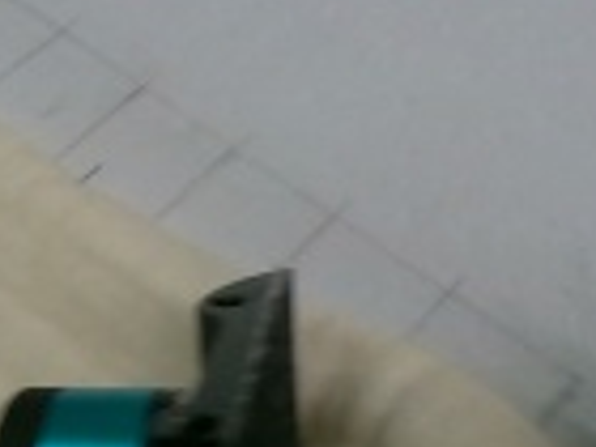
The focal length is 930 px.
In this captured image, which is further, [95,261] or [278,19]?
[278,19]

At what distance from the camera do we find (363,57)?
144 mm

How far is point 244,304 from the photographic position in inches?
3.54

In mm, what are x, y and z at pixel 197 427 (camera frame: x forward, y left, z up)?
(71, 8, -16)

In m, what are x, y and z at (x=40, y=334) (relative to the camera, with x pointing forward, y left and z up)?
(0.105, 0.029, -0.013)

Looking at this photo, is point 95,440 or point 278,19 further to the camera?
point 278,19

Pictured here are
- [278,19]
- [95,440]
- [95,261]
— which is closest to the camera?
[95,440]

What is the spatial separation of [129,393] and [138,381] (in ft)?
0.069

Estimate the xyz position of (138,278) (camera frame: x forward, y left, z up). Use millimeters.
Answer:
(108, 18, -7)

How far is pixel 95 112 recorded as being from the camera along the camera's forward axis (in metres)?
0.144

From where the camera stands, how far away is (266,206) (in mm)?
130

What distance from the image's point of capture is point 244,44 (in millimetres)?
149

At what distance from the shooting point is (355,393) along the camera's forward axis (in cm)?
9.2

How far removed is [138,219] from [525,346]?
0.056 meters

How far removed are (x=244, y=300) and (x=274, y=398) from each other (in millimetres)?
13

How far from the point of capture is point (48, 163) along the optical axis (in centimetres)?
13.8

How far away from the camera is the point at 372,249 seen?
0.406 ft

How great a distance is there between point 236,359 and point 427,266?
0.158ft

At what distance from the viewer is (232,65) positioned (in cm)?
14.6

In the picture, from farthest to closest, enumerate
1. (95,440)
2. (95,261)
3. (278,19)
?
1. (278,19)
2. (95,261)
3. (95,440)

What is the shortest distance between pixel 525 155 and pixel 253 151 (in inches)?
1.53

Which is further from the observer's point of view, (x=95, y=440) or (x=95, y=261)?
(x=95, y=261)
